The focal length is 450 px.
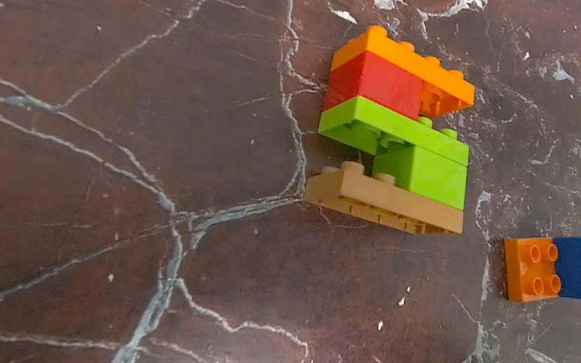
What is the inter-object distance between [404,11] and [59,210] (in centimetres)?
17.8

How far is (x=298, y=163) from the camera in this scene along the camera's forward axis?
0.20 metres

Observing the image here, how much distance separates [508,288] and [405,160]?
0.371ft

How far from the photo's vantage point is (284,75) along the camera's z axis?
0.20m

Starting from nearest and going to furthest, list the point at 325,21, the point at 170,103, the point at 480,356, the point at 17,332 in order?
the point at 17,332 < the point at 170,103 < the point at 325,21 < the point at 480,356

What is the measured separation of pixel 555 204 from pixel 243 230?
20.7cm

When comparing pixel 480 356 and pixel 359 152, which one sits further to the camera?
pixel 480 356

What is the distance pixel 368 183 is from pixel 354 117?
0.97 inches

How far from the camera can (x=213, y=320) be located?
0.584 feet

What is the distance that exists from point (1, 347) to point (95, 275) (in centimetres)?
2.8

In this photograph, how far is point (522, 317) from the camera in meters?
0.25

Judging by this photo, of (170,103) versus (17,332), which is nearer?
(17,332)

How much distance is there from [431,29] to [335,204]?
11.5cm

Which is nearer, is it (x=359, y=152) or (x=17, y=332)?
(x=17, y=332)

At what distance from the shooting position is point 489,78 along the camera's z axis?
0.26 meters

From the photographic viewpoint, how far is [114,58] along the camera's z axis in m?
0.17

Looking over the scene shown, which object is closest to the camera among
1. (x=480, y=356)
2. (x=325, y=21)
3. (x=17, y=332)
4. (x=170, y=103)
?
(x=17, y=332)

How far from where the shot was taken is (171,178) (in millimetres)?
175

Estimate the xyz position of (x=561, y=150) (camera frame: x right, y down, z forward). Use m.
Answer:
(0.184, -0.019, 0.280)

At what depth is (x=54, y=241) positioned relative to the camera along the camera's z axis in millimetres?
159

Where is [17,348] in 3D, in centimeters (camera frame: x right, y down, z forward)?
(-7.9, 4.5, 15.4)

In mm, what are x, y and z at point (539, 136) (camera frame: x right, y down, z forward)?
(163, -28, 272)

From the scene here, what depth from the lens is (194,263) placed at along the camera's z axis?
0.579 ft
